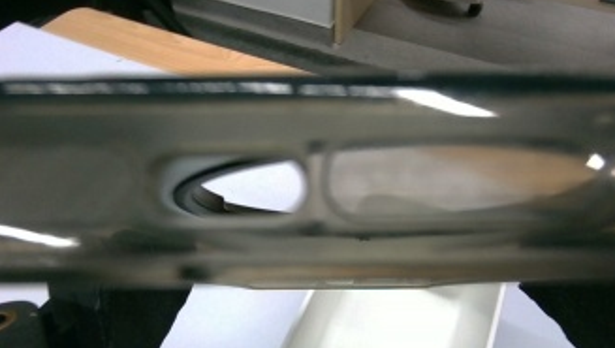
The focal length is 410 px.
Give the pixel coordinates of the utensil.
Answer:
[448,181]

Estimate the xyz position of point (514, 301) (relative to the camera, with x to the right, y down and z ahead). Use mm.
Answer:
(158, 98, 303)

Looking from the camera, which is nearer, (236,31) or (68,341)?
(68,341)

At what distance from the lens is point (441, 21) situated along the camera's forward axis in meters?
1.681

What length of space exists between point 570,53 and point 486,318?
161.5cm

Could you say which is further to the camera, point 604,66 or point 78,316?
point 604,66

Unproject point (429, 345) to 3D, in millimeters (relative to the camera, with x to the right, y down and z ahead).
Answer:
(87, 122, 284)

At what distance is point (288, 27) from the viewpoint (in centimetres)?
165.9

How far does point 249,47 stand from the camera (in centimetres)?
157.8

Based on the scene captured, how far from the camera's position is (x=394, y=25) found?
166.9 centimetres

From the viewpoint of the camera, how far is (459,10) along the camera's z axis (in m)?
1.735

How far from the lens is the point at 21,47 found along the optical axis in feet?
1.812

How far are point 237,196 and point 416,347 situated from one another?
19.8cm

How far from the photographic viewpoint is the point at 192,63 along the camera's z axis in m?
0.545

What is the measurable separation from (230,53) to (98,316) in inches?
20.98

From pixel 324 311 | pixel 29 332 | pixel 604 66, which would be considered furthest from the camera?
pixel 604 66

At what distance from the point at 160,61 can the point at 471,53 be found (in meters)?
1.307

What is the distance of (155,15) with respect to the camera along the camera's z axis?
5.161 ft
